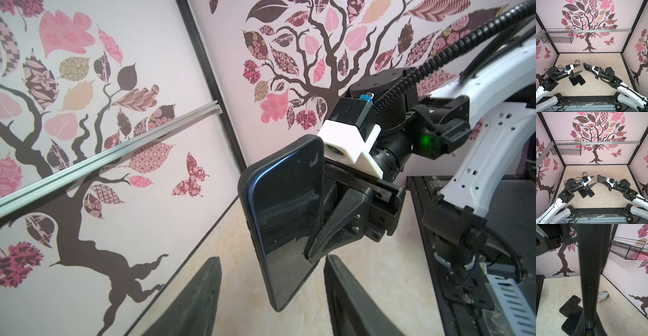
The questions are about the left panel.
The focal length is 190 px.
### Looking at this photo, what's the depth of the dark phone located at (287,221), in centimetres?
14.0 centimetres

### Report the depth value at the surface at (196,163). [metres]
0.806 metres

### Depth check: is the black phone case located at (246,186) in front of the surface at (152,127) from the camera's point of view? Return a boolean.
true

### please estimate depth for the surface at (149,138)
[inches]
24.1 inches

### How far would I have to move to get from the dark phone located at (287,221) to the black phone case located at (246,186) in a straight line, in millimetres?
52 millimetres

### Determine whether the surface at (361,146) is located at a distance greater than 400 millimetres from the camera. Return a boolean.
false

